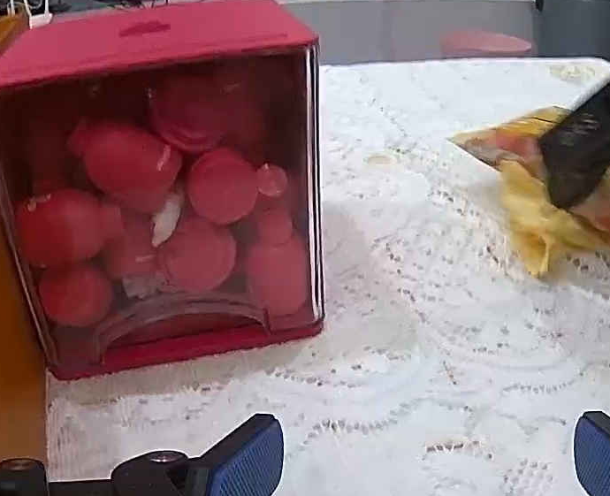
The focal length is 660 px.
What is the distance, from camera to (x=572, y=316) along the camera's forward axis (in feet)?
0.864

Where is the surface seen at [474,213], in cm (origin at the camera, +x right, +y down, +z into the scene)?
(9.0, -1.9, 34.9)

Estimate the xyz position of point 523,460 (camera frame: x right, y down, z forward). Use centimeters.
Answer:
(6.9, 6.9, 19.8)

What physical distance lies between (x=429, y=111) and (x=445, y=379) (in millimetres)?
310

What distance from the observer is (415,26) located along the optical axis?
173.0 cm

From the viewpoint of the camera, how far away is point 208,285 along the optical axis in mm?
253

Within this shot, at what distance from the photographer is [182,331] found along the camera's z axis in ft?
0.848

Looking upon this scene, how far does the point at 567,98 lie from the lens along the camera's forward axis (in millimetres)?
538

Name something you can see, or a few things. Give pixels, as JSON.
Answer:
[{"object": "lace-covered table", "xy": [470, 350]}]

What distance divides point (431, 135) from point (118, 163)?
27.9 centimetres

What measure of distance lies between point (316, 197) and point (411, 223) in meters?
0.108

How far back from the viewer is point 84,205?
0.230 meters

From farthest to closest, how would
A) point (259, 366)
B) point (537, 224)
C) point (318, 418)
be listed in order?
point (537, 224)
point (259, 366)
point (318, 418)

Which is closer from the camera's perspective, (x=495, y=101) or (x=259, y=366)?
(x=259, y=366)

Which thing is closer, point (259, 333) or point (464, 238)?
point (259, 333)

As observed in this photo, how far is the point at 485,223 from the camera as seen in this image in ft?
1.114

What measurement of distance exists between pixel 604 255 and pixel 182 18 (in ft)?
0.743

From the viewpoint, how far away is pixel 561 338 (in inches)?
9.89
